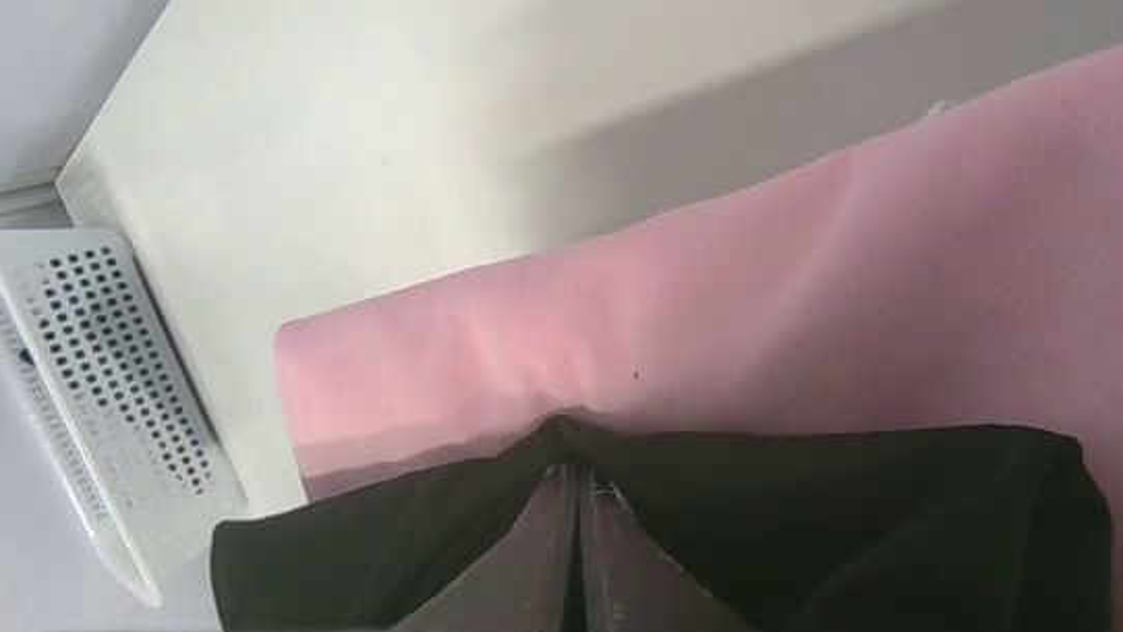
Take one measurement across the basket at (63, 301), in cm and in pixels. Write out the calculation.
True size ~ 29.2 cm
Edges: (28, 230), (192, 556)
Size in the image = sqrt((192 - 28)**2 + (556 - 230)**2) = 365 px
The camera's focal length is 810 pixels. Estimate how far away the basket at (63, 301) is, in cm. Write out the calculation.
Distance = focal length * true size / size in the image = 810 * 29.2 / 365 = 64.8 cm
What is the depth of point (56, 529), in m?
0.823
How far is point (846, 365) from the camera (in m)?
0.153
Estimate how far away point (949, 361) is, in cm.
14.7
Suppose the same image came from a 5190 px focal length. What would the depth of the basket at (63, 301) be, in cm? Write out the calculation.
Distance = focal length * true size / size in the image = 5190 * 29.2 / 365 = 415.2 cm
